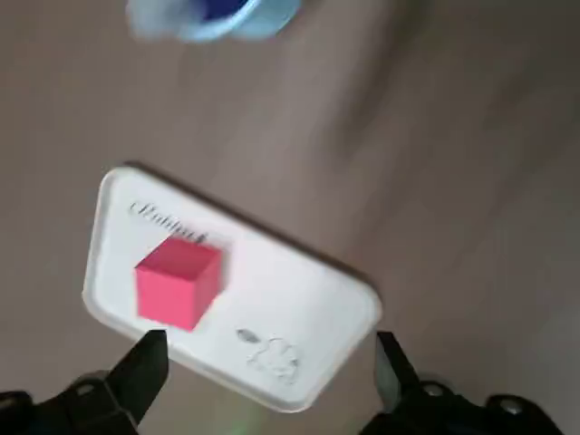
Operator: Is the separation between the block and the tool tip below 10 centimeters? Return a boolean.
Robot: False
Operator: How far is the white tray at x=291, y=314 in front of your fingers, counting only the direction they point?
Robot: Approximately 22.3 centimeters.
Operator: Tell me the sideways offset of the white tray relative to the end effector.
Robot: Close to 0.4 centimeters right.
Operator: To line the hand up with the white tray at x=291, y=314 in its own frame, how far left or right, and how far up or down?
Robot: Shift 0.4 centimeters right and 8.0 centimeters down.
